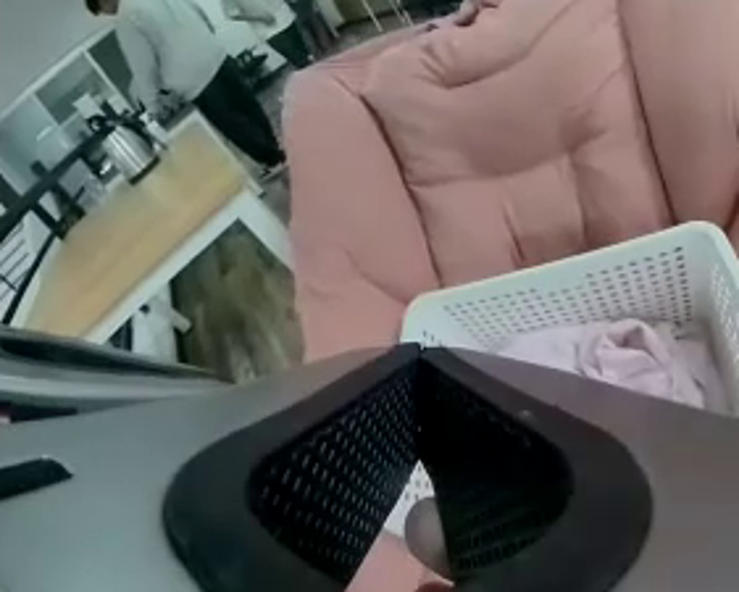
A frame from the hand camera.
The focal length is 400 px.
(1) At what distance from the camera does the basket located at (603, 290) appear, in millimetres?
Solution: Around 386 millimetres.
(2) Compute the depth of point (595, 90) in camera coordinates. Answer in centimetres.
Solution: Around 36.7 centimetres.
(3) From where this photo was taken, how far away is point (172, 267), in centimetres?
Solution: Around 75.7 centimetres.
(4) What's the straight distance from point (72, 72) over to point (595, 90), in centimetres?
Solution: Around 596.7 centimetres.
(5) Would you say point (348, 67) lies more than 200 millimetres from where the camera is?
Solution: Yes.
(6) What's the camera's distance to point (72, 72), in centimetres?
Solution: Around 395.7 centimetres.
